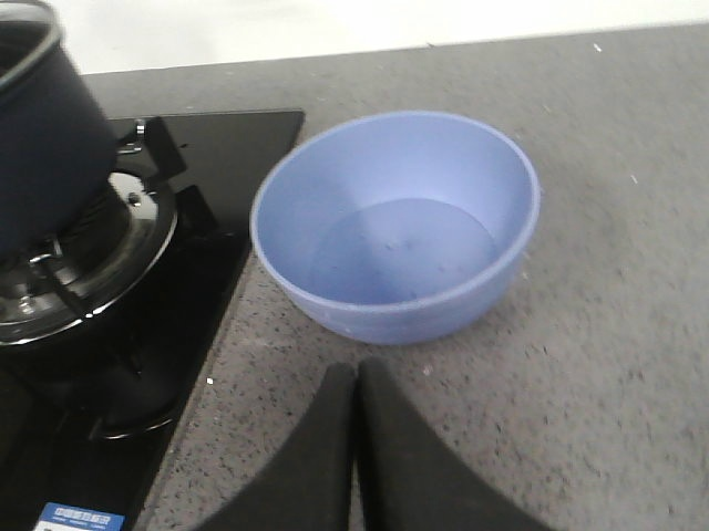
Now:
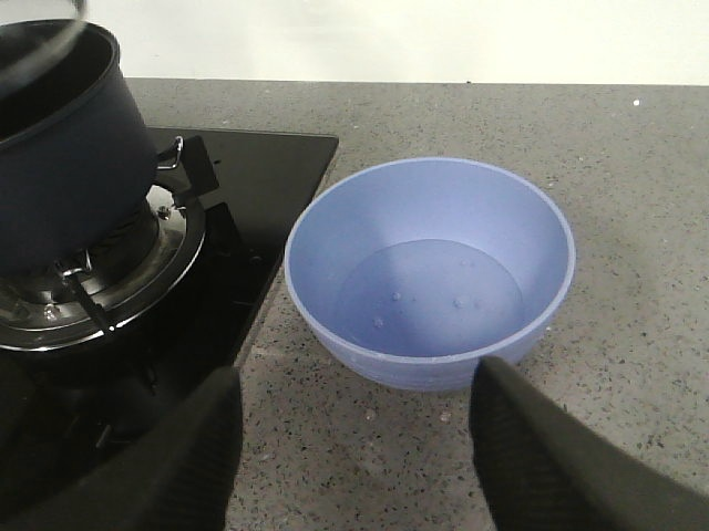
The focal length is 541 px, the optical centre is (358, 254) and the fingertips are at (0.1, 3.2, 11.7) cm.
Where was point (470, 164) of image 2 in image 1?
[430, 115]
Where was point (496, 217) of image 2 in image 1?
[463, 167]
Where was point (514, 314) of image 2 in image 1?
[487, 259]
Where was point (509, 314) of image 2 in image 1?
[481, 260]
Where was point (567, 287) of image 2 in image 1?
[533, 222]
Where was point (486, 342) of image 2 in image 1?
[457, 283]
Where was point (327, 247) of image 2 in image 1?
[296, 212]
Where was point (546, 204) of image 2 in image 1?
[509, 146]
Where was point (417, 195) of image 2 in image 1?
[382, 153]
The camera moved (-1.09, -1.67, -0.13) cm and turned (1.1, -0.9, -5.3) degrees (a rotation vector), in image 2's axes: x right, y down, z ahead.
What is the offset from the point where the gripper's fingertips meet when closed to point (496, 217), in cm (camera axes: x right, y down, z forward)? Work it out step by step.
Match in image 1: (463, 167)
Lens distortion: small
Corrected for the turn = (463, 167) rotated by (-1.1, 0.9, 5.3) degrees = (479, 188)
Disparity in y = 188 - 217 = -29 px
Pixels from centre = 188 - 254 = -66 px
Depth = (focal length * move down - pixels from centre * move ahead) / disparity = (541 * (-1.67) - (-66) * (-0.13)) / (-29) = (-903.47 - 8.58) / (-29) = -912.05 / (-29) = 31.4 cm
Right of the camera = (x - centre x) * depth / focal length = (496 - 358) * 31.4 / 541 = 8.0 cm
Down from the camera = (y - centre y) * depth / focal length = (217 - 254) * 31.4 / 541 = -2.1 cm
Offset = (right, down, depth) - fingertips = (8.0, -2.1, 31.4) - (0.1, 3.2, 11.7) = (7.9, -5.3, 19.7) cm
Between the fingers? no
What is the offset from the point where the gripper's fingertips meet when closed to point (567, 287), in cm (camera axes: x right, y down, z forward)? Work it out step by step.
Match in image 1: (533, 222)
Lens distortion: small
Corrected for the turn = (533, 222) rotated by (-1.1, 0.9, 5.3) degrees = (544, 249)
Disparity in y = 249 - 287 = -38 px
Pixels from centre = 249 - 254 = -5 px
Depth = (focal length * move down - pixels from centre * move ahead) / disparity = (541 * (-1.67) - (-5) * (-0.13)) / (-38) = (-903.47 - 0.65) / (-38) = -904.12 / (-38) = 23.8 cm
Right of the camera = (x - centre x) * depth / focal length = (567 - 358) * 23.8 / 541 = 9.2 cm
Down from the camera = (y - centre y) * depth / focal length = (287 - 254) * 23.8 / 541 = 1.5 cm
Offset = (right, down, depth) - fingertips = (9.2, 1.5, 23.8) - (0.1, 3.2, 11.7) = (9.1, -1.7, 12.1) cm
Between the fingers? no
